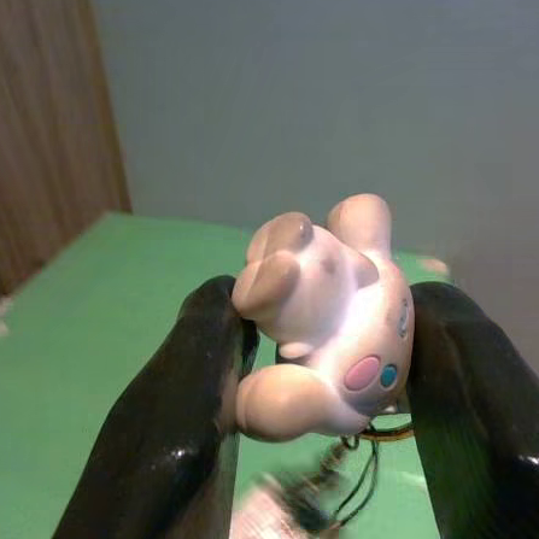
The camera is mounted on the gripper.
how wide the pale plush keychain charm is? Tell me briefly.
27 mm wide.
